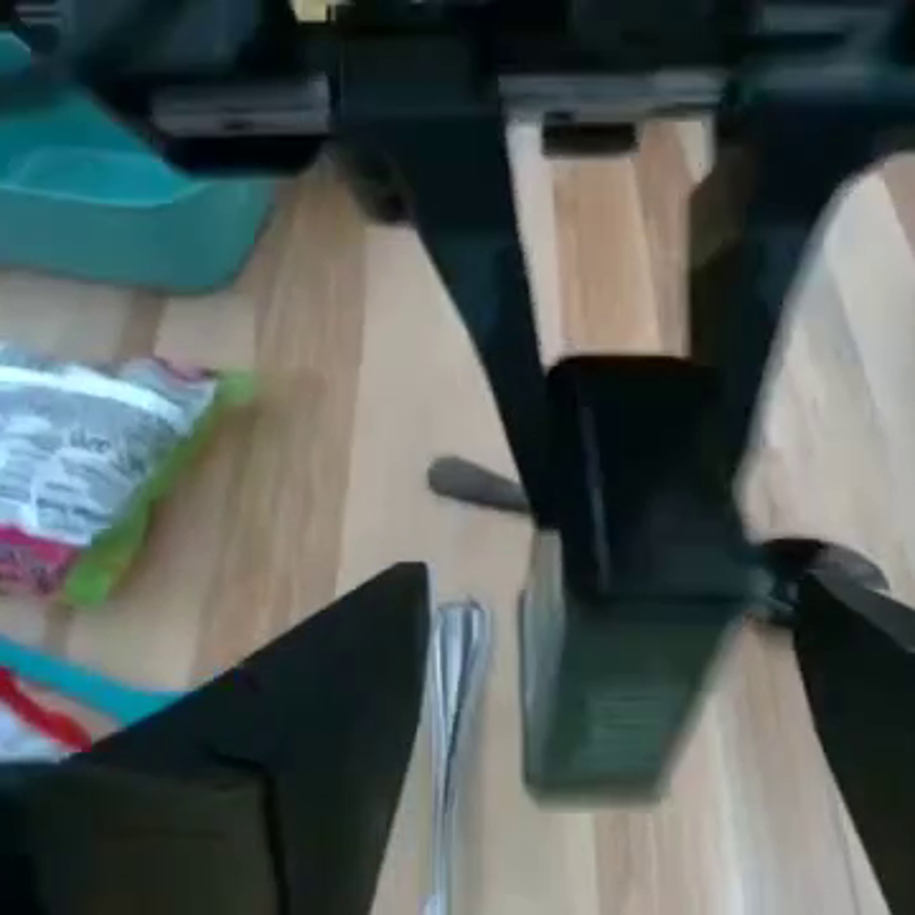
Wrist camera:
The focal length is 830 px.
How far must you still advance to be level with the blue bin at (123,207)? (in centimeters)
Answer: 24.3 centimeters or so.
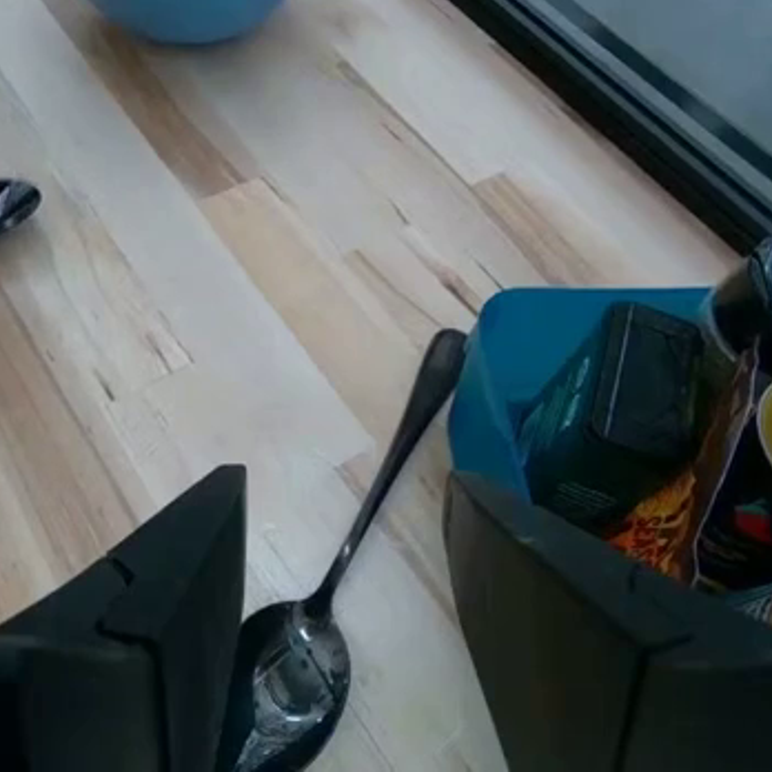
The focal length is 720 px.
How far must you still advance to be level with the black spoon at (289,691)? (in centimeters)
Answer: 7.8 centimeters or so.
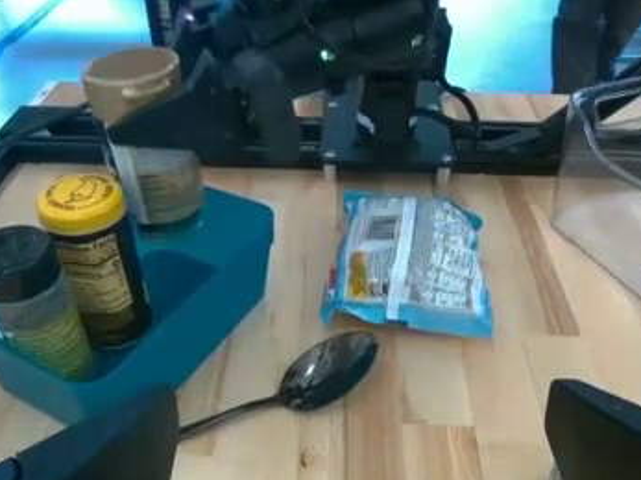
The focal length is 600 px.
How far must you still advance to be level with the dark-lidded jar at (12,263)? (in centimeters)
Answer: 20.2 centimeters or so.
